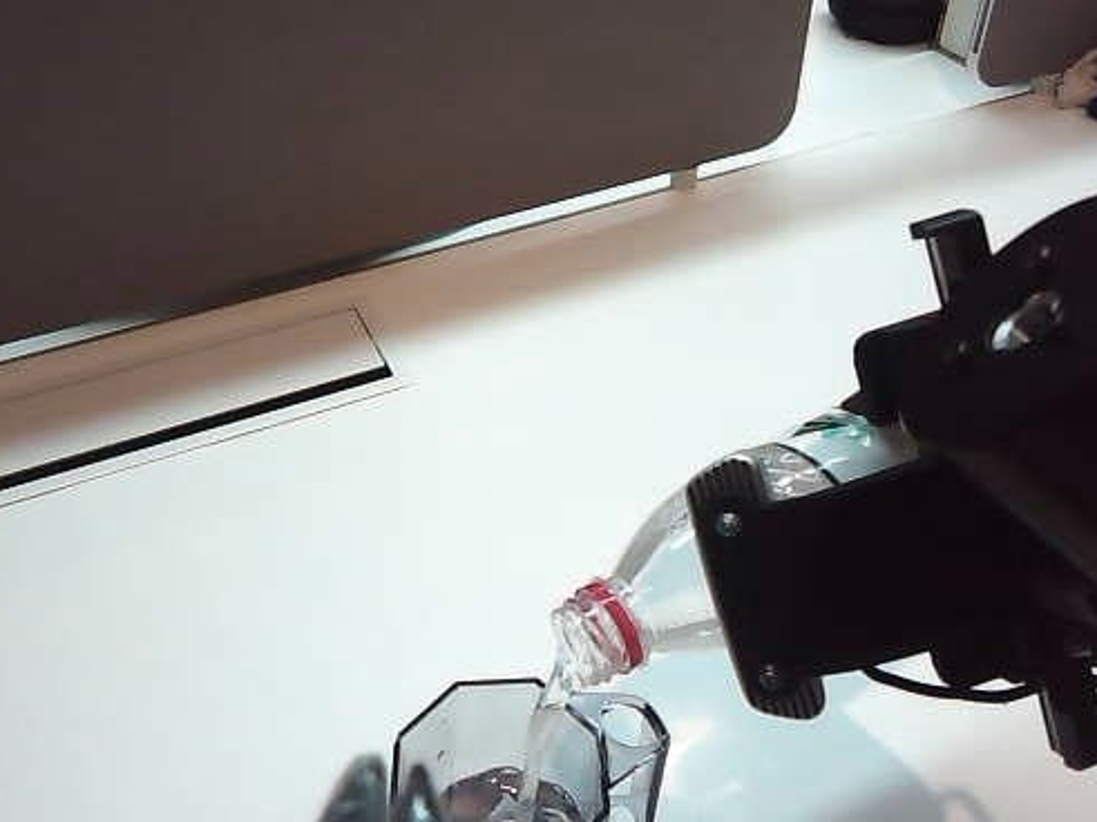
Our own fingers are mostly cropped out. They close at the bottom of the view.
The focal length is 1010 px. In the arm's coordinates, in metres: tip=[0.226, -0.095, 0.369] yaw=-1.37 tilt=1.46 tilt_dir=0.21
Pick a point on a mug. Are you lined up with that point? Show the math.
Mug: at (508, 798)
Spot straight below the gripper: below the picture
Error right in the picture ~ -0.011 m
Error up in the picture ~ 0.197 m
Picture right, in the arm's axes = (cos(yaw), sin(yaw)) = (cos(-1.37), sin(-1.37)) = (0.199, -0.980)
Picture up, in the arm's axes = (-sin(yaw), cos(yaw)) = (0.980, 0.199)
Move = error right * picture right + error up * picture up = -0.011 * (0.199, -0.980) + 0.197 * (0.980, 0.199) = (0.191, 0.050) m
Goal = tip + move = (0.226, -0.095) + (0.191, 0.050) = (0.417, -0.045) m
Length of the move = sqrt(0.191**2 + 0.050**2) = 0.197 m
Lined up (within 0.02 m)? 0.197 >= 0.02, so no
